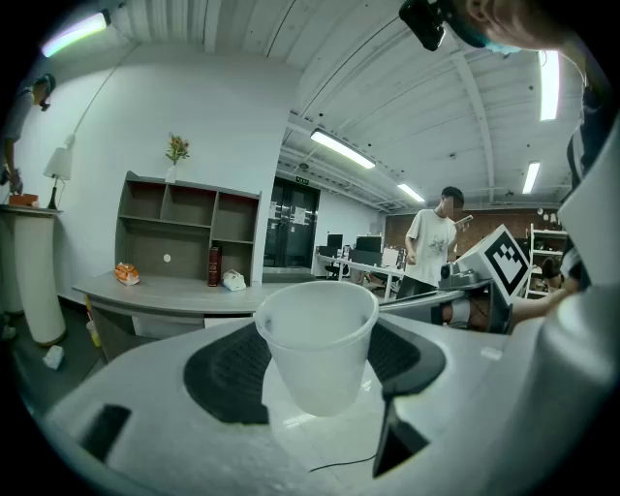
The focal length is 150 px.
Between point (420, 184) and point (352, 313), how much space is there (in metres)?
4.392

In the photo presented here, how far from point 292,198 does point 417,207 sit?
163.45 inches

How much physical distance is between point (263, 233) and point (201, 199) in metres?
0.479

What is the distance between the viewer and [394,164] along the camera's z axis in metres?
2.605

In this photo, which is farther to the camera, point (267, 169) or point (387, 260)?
point (387, 260)

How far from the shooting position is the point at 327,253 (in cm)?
381.3

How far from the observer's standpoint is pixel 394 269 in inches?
84.87

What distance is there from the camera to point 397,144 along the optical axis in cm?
200.4

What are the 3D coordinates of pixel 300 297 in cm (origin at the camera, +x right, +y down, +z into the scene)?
(-0.8, 3.4, 9.6)

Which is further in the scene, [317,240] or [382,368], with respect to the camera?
[317,240]

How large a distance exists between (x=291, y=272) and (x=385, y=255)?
2.323 m

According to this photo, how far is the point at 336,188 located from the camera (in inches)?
160.10

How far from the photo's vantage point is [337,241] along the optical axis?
12.285 feet

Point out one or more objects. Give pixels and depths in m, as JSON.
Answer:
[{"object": "cup", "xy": [318, 345], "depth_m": 0.052}]

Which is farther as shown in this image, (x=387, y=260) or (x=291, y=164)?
(x=291, y=164)

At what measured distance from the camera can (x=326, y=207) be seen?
14.145 feet

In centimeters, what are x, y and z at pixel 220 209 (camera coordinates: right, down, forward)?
(-61.3, -25.2, 86.4)

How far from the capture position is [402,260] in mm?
2279
